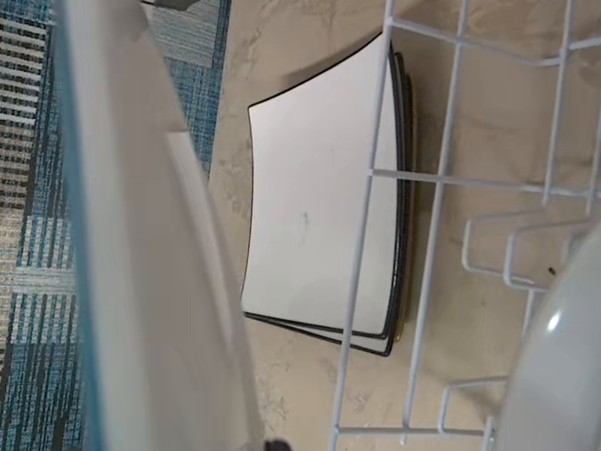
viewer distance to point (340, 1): 514 mm.
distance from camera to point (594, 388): 134 mm.
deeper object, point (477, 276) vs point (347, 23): Point (347, 23).
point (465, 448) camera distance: 367 mm.
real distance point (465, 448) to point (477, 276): 108 mm.
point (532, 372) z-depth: 144 mm.
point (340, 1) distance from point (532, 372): 448 mm.
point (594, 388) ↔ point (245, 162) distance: 550 mm.
